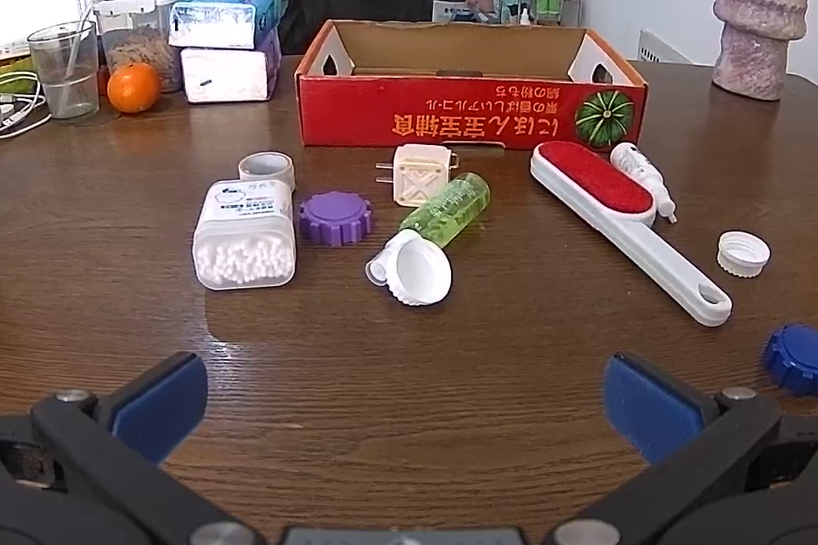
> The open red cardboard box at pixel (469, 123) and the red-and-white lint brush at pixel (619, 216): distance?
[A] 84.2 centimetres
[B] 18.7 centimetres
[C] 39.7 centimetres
[B] 18.7 centimetres
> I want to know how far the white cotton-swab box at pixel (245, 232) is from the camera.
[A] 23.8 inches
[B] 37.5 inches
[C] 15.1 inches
[C] 15.1 inches
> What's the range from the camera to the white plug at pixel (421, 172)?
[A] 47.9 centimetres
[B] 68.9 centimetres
[A] 47.9 centimetres
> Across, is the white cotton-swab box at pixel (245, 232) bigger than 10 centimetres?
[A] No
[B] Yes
[A] No
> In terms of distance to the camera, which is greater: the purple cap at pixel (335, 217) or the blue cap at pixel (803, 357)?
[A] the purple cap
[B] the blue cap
[A] the purple cap
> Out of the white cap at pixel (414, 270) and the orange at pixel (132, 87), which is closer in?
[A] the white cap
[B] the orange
[A] the white cap
